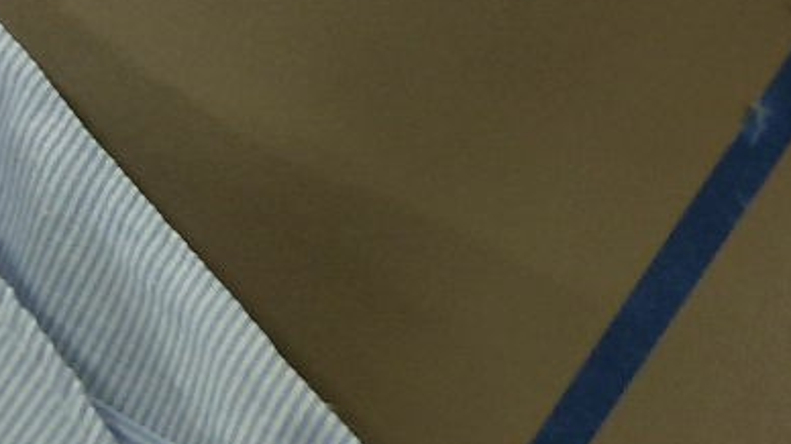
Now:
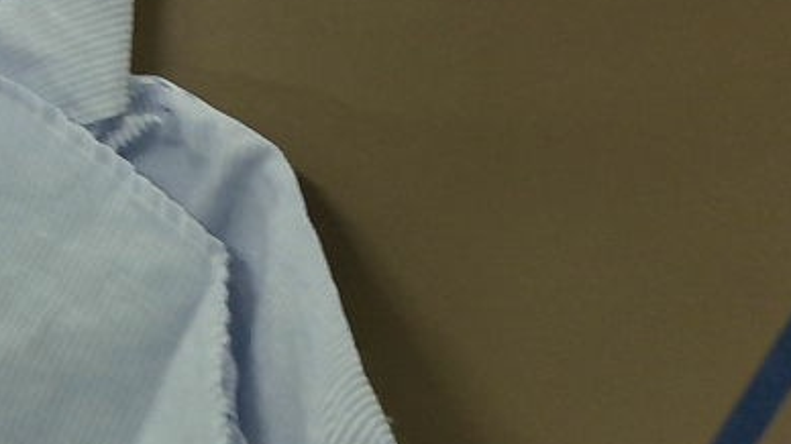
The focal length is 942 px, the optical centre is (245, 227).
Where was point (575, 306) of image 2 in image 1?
[389, 222]
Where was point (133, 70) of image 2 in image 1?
out of view
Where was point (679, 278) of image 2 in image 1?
[525, 187]
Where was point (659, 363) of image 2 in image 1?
[495, 302]
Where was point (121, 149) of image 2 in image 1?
out of view
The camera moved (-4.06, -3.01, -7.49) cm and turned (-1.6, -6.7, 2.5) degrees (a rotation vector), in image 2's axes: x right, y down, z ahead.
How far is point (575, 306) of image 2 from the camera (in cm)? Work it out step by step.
In image 1: (389, 222)
Lens distortion: small
With the camera's turn undone = (389, 222) rotated by (1.6, 6.7, -2.5) degrees = (503, 186)
Parallax in y = 186 - 306 = -120 px
Pixels from centre = 186 - 227 = -41 px
Depth = (focal length * move down - pixels from centre * move ahead) / parallax = (942 * (-3.01) - (-41) * (-7.49)) / (-120) = (-2835.42 - 307.09) / (-120) = -3142.51 / (-120) = 26.2 cm
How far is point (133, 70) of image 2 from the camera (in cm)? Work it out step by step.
In image 1: out of view, so can't triangulate
Depth ≈ 28.6 cm
